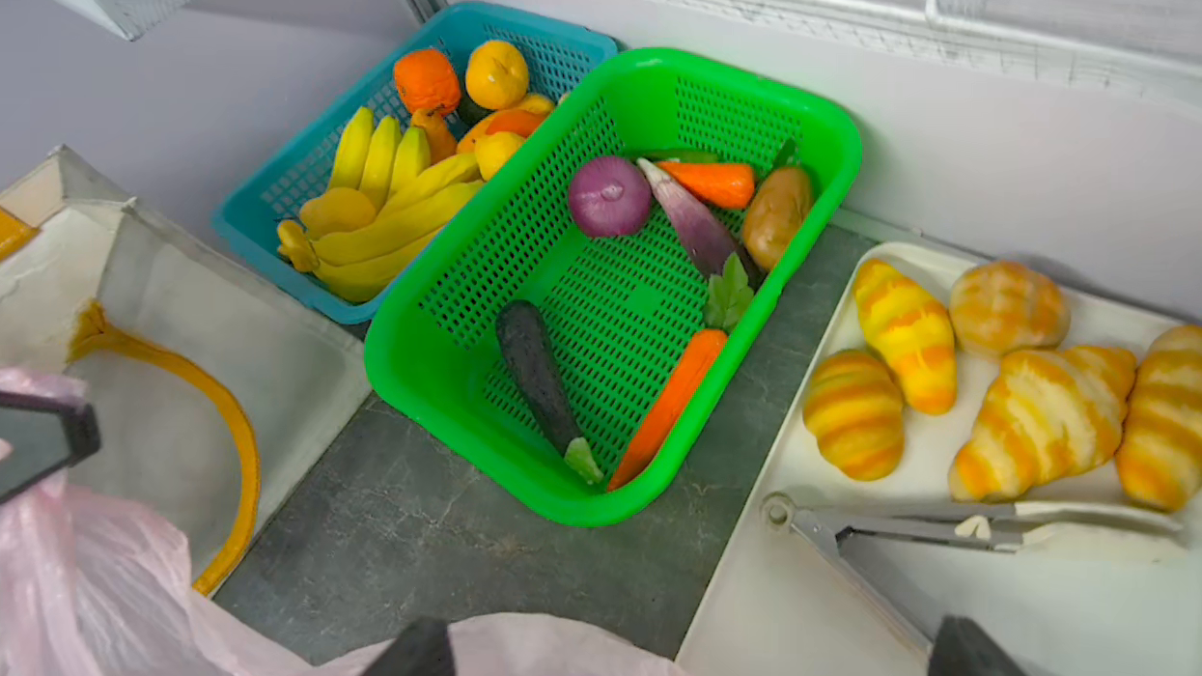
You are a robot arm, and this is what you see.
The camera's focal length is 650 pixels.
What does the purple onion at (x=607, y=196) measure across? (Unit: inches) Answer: Roughly 2.9 inches.
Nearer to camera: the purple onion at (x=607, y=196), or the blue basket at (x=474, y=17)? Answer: The purple onion is closer to the camera.
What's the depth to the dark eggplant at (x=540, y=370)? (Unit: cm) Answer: Its depth is about 51.3 centimeters.
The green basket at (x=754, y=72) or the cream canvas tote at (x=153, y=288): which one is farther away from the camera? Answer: Looks like the green basket.
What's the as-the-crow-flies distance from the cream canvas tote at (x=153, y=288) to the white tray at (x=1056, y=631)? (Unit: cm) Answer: Approximately 59.9 centimeters.
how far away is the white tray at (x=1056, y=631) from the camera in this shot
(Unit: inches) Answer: Somewhere near 15.2 inches.
